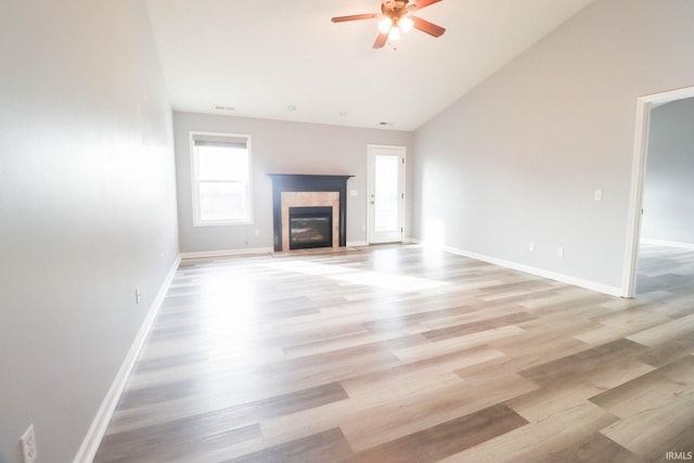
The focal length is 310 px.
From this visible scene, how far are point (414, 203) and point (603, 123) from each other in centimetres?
398

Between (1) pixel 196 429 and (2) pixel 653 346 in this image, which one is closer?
(1) pixel 196 429

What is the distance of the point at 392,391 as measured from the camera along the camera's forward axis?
187 centimetres

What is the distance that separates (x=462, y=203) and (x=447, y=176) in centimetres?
70

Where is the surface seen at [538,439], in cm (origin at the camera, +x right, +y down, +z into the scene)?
(94, 102, 151)

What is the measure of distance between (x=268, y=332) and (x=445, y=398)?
1.50 meters

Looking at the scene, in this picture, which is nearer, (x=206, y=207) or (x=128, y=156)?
(x=128, y=156)

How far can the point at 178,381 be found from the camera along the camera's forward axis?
6.48 ft

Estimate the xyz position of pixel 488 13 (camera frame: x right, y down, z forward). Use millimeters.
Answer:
(1715, -2642, 3742)

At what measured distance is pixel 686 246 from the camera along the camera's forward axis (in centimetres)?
625

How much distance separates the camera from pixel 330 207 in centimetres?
652

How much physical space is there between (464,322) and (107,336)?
268cm

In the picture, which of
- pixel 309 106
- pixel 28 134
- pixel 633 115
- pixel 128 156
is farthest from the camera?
pixel 309 106

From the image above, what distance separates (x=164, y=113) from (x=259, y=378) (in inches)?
156

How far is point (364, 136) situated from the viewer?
679 cm

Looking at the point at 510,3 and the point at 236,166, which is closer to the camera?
the point at 510,3

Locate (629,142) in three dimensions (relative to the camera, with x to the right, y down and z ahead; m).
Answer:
(3.14, -0.99, 3.43)

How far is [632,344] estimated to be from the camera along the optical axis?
2457 mm

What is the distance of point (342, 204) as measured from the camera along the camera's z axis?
6.60 metres

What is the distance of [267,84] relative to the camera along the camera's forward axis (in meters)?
4.80

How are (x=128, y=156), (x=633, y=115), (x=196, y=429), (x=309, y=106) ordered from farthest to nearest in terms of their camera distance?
(x=309, y=106)
(x=633, y=115)
(x=128, y=156)
(x=196, y=429)

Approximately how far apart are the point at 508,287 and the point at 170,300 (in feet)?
13.1

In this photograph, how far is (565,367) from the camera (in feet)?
7.04
